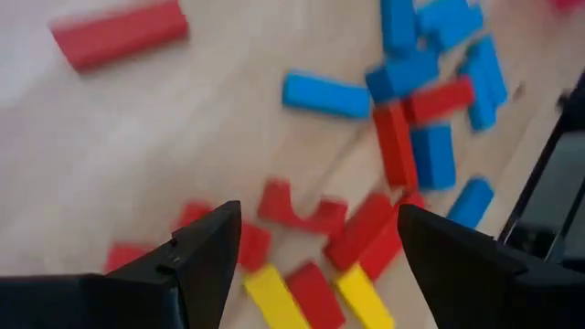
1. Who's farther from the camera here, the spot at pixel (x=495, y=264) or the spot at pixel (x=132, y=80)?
That would be the spot at pixel (x=132, y=80).
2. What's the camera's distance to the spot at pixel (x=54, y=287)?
The spot at pixel (x=54, y=287) sits about 34 mm away.
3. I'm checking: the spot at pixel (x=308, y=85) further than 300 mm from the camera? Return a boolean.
False
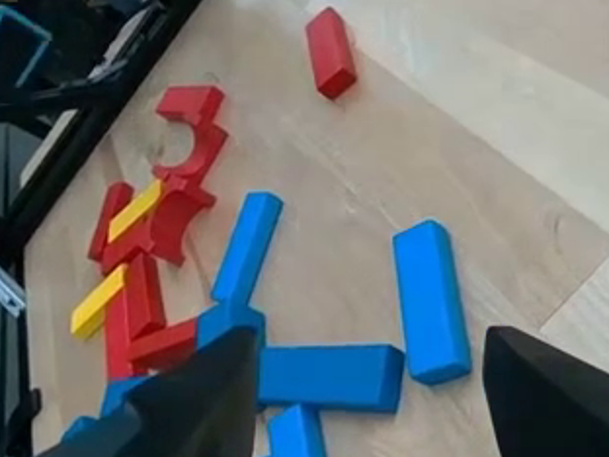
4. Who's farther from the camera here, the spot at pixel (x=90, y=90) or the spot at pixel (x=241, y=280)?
That would be the spot at pixel (x=90, y=90).
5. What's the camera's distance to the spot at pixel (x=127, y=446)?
The spot at pixel (x=127, y=446) sits about 63 mm away.
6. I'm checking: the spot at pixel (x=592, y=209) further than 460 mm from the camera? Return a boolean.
False
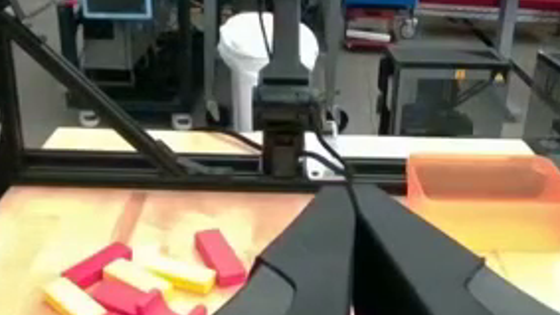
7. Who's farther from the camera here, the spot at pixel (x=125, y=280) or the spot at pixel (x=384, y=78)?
That would be the spot at pixel (x=384, y=78).
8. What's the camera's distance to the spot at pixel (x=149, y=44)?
The spot at pixel (x=149, y=44) sits about 3051 mm away.
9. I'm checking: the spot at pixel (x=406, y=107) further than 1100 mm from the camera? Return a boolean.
True
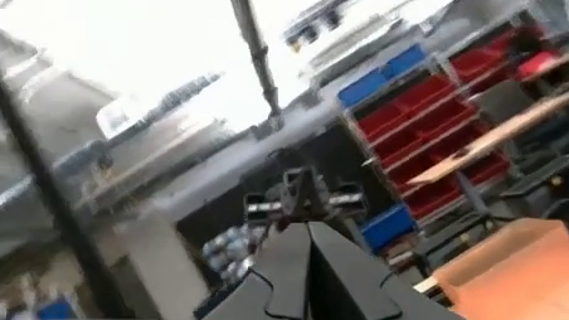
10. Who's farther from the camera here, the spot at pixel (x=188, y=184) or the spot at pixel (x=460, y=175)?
That would be the spot at pixel (x=188, y=184).
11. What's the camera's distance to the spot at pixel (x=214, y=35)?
The spot at pixel (x=214, y=35) sits about 3739 mm away.
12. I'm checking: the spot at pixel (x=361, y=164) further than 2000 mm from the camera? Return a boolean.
True
